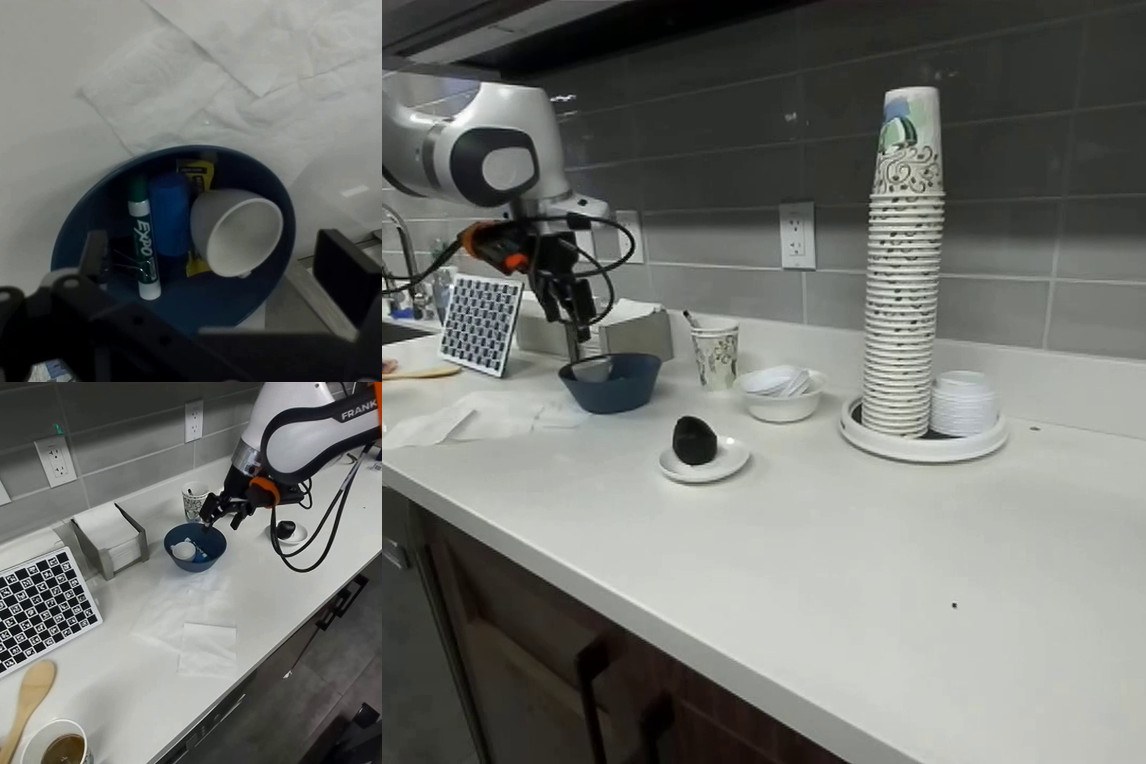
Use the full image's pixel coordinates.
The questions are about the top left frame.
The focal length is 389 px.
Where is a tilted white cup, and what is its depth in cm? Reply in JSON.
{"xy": [242, 233], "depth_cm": 28.8}
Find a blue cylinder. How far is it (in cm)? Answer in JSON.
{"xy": [169, 217], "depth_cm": 30.0}
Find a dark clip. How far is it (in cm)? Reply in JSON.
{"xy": [122, 251], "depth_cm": 32.6}
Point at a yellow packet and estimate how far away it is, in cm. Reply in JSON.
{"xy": [196, 170], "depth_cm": 29.8}
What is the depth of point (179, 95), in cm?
28.0
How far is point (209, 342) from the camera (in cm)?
9.0
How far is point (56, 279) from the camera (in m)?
0.117
